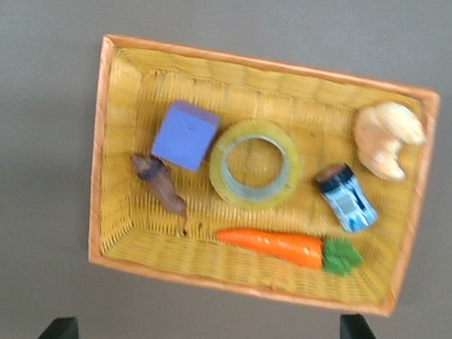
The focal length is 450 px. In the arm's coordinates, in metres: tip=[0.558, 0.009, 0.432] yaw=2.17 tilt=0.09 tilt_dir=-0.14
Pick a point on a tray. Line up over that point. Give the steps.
Tray: at (266, 62)
Going straight down, the gripper lands at: (249, 145)
Error right in the image ≈ 0.021 m
Error up in the image ≈ 0.104 m
Image right, in the arm's axes = (cos(yaw), sin(yaw)) = (cos(2.17), sin(2.17)) = (-0.564, 0.826)
Image up, in the arm's axes = (-sin(yaw), cos(yaw)) = (-0.826, -0.564)
Move = error right * image right + error up * image up = 0.021 * (-0.564, 0.826) + 0.104 * (-0.826, -0.564) = (-0.098, -0.041) m
New position = tip + move = (0.558, 0.009) + (-0.098, -0.041) = (0.460, -0.032) m
Length of the move = sqrt((-0.098)^2 + (-0.041)^2) = 0.106 m
Lined up before moving (within 0.02 m)? 0.106 >= 0.02, so no
